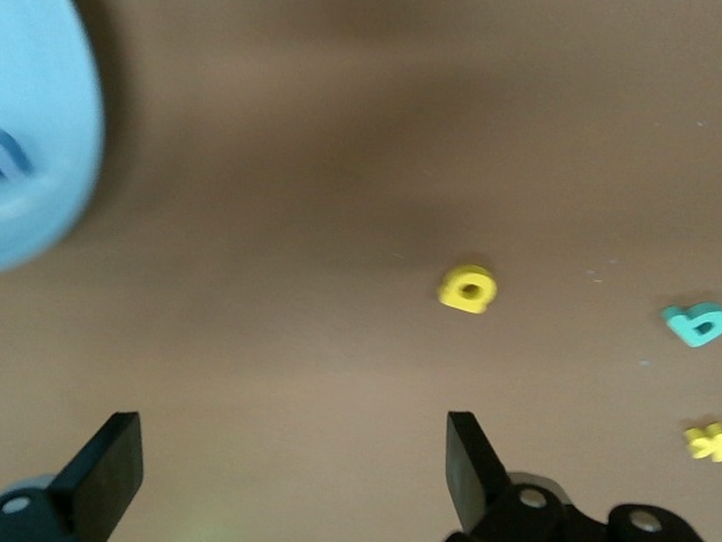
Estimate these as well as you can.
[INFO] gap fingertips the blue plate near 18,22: 184 mm
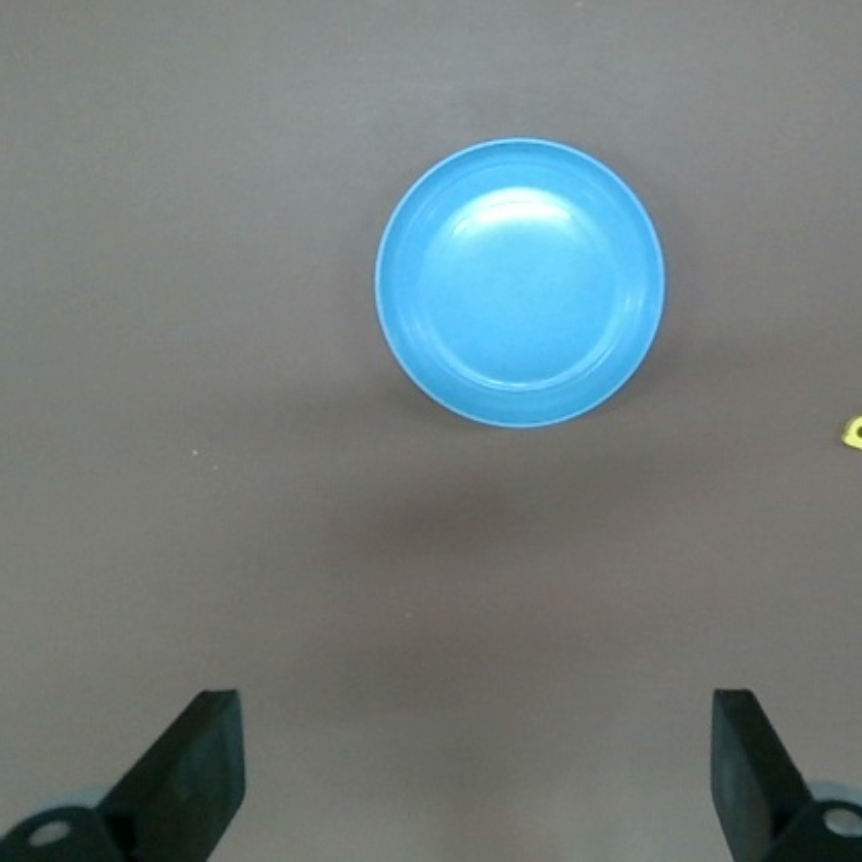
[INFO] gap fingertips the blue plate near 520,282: 430 mm
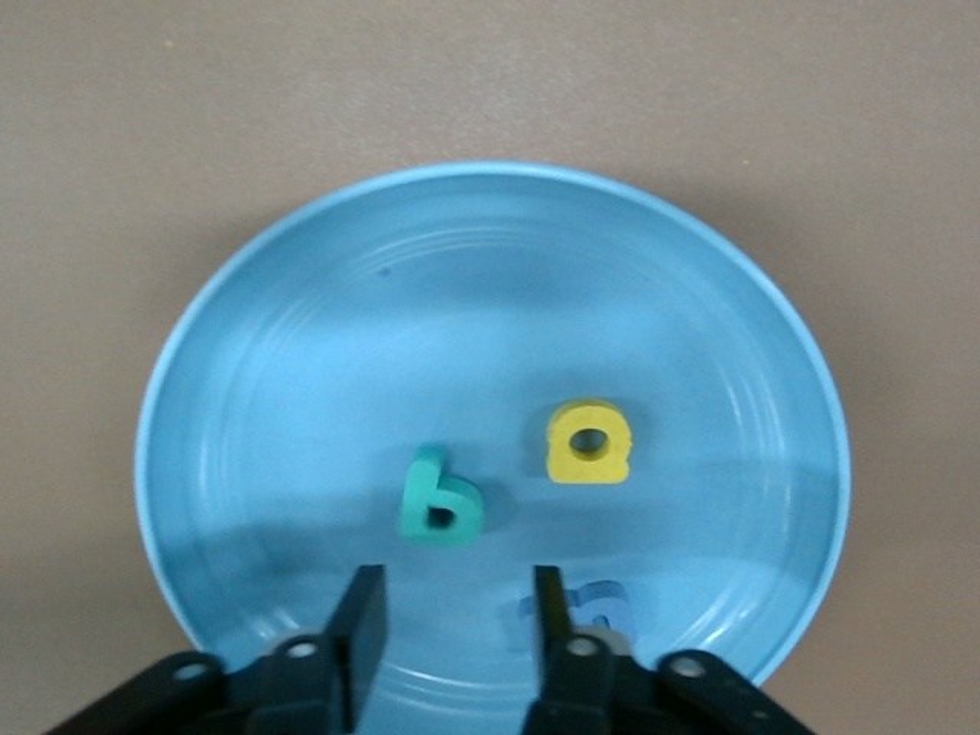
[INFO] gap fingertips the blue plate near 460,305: 82 mm
